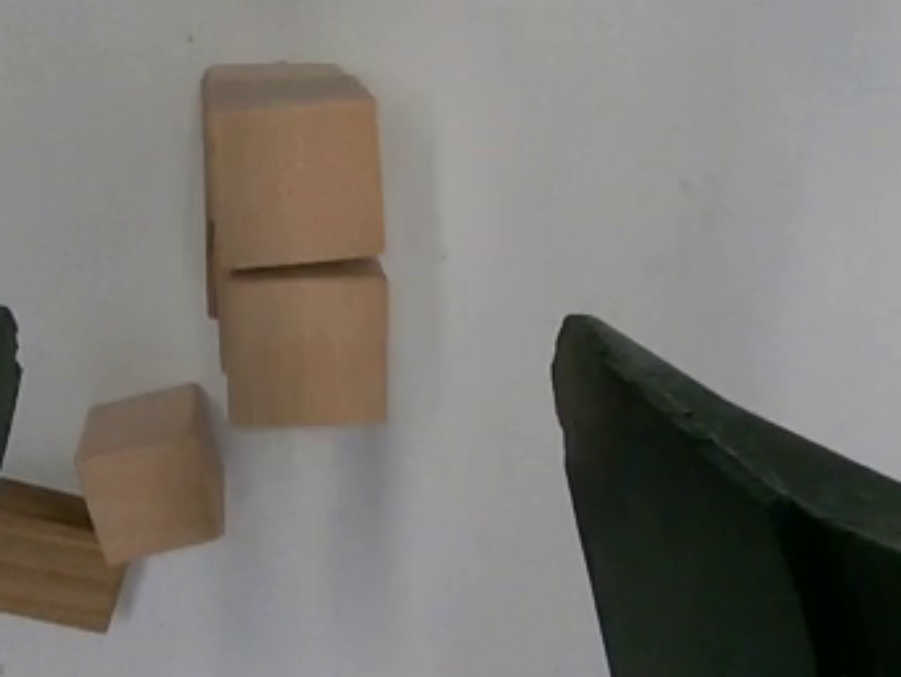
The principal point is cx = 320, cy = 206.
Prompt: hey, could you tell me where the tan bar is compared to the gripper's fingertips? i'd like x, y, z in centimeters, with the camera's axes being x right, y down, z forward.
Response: (-6.6, 7.2, 11.6)

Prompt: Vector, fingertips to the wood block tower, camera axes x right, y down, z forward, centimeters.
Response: (0.2, -2.2, 3.6)

